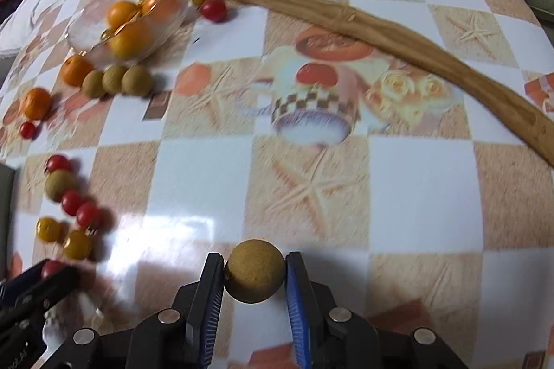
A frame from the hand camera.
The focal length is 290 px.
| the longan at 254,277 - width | 0.9 in. |
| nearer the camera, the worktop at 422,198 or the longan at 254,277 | The longan. |
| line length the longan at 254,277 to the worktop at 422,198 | 3.8 in. |
